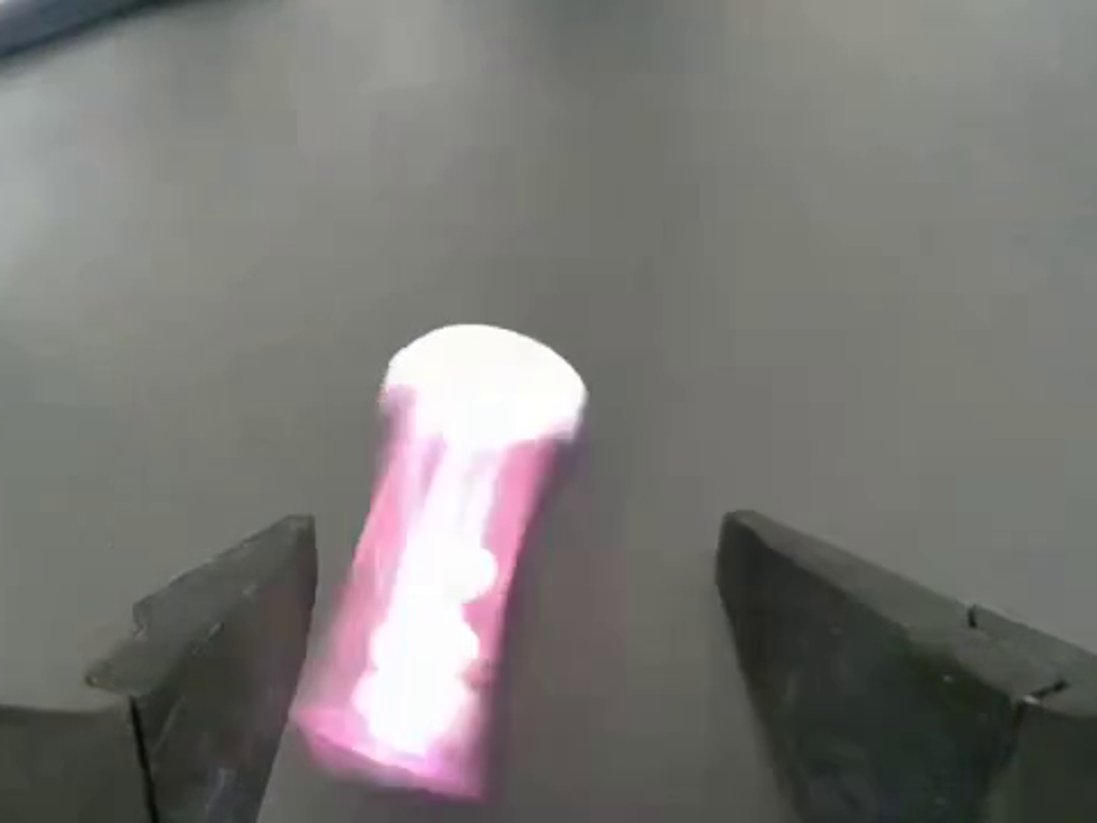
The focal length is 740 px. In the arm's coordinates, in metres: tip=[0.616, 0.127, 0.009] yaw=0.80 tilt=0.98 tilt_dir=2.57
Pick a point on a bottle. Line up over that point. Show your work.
Bottle: pixel (444, 574)
Going straight down, the gripper lands at: (521, 546)
Gap right in the picture ~ -0.011 m
Gap up in the picture ~ -0.005 m
Picture right, in the arm's axes = (cos(yaw), sin(yaw)) = (cos(0.80), sin(0.80)) = (0.697, 0.717)
Picture up, in the arm's axes = (-sin(yaw), cos(yaw)) = (-0.717, 0.697)
Move = gap right * picture right + gap up * picture up = -0.011 * (0.697, 0.717) + (-0.005) * (-0.717, 0.697) = (-0.004, -0.011) m
Goal = tip + move = (0.616, 0.127) + (-0.004, -0.011) = (0.612, 0.116) m
Distance to move = sqrt((-0.004)**2 + (-0.011)**2) = 0.012 m
Lined up before the move (within 0.02 m)? 0.012 < 0.02, so yes
